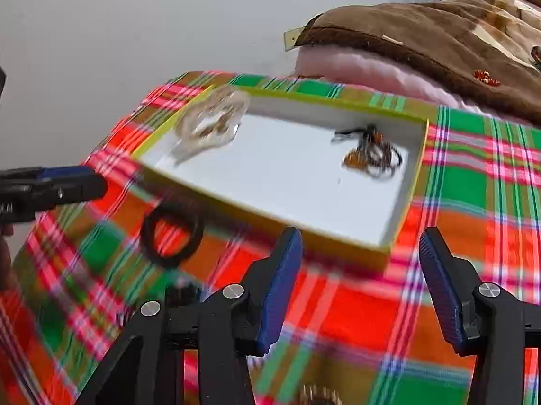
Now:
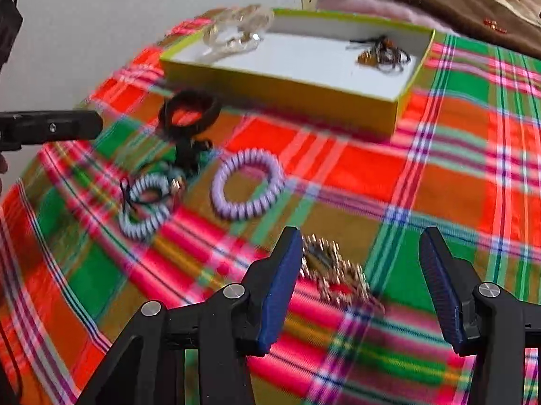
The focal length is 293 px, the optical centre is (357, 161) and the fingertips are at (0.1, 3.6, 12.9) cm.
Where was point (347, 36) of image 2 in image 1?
[331, 123]
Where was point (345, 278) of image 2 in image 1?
out of view
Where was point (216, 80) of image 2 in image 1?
[195, 195]
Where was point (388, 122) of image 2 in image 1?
[381, 261]
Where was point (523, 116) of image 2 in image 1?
[522, 218]
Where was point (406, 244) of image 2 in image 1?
[401, 390]
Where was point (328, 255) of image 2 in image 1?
[330, 404]
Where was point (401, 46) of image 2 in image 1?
[390, 140]
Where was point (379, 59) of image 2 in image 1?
[367, 160]
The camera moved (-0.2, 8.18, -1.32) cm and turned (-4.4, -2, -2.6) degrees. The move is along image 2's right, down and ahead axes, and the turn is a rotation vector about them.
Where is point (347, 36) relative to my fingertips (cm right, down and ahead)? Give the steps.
In image 1: (331, 123)
Lens distortion: too large to triangulate
Estimated depth ≈ 32.3 cm
Right of the camera ≈ -1.3 cm
Down from the camera ≈ -14.8 cm
From the fingertips = (right, down, depth) − fingertips = (-1.3, -14.8, 32.3) − (0.1, 3.6, 12.9) = (-1.4, -18.4, 19.4) cm
Would closing now pinch that exact spot? no
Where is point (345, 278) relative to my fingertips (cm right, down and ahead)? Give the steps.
In image 1: out of view, so can't triangulate
Estimated depth ≈ 14.4 cm
Right of the camera ≈ -0.6 cm
Down from the camera ≈ 6.1 cm
From the fingertips = (right, down, depth) − fingertips = (-0.6, 6.1, 14.4) − (0.1, 3.6, 12.9) = (-0.7, 2.5, 1.5) cm
Would closing now pinch that exact spot? no
